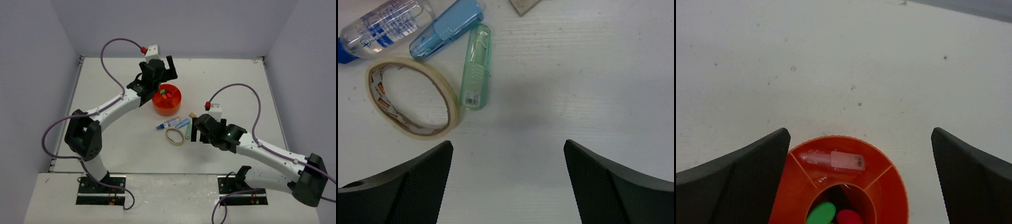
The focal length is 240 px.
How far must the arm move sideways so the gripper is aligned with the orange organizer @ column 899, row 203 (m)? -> 0.038 meters right
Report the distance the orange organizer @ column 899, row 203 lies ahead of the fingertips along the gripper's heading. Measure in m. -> 0.011 meters
